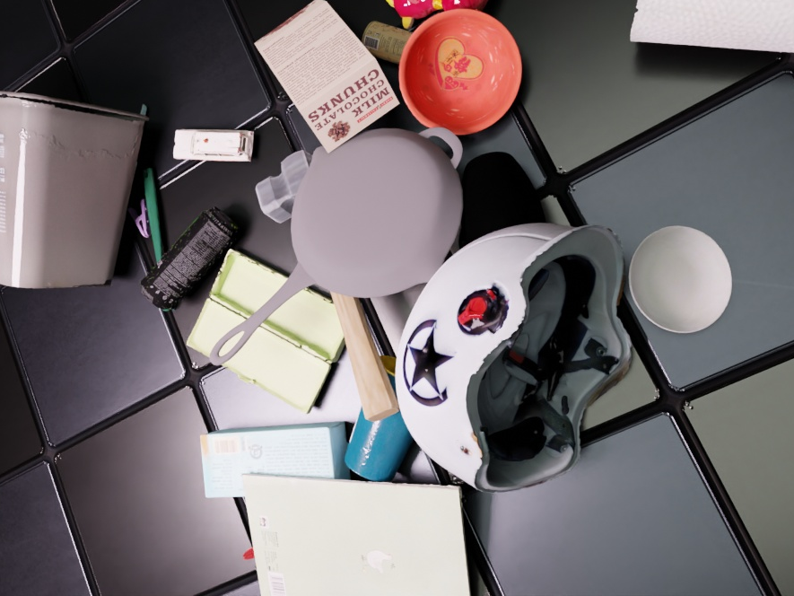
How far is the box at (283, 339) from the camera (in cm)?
98.4
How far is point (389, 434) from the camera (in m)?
0.858
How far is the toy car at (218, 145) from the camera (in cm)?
102.5
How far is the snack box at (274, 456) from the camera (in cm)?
95.6
